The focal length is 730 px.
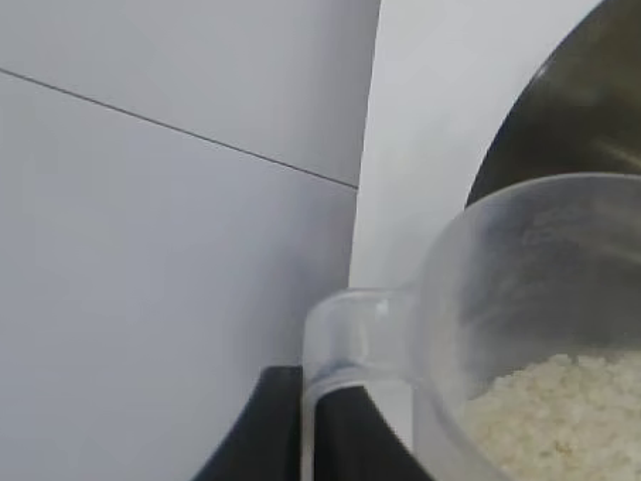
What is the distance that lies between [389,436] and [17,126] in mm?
419

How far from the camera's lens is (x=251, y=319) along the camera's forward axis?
524 mm

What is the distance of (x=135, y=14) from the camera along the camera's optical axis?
50.7cm

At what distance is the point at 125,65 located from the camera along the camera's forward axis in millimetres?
497

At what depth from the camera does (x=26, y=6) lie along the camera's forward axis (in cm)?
46.4

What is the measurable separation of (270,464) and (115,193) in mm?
419

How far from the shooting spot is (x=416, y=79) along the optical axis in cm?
44.2

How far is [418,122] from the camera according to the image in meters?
0.438

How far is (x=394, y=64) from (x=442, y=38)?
0.162ft

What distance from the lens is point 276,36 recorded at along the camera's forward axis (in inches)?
22.62

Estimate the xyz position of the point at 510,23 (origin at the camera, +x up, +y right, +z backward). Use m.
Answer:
(0.110, 0.096, -0.370)

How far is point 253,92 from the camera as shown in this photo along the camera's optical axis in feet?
1.821

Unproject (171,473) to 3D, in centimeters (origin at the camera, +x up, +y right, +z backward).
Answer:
(-15.2, -9.7, -47.3)

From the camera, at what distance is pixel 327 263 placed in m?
0.571

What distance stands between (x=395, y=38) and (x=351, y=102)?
144 millimetres

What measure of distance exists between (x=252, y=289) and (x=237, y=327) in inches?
1.21

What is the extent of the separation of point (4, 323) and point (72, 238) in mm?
66

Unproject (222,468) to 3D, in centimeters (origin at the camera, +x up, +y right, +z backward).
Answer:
(-2.7, -1.2, -8.5)
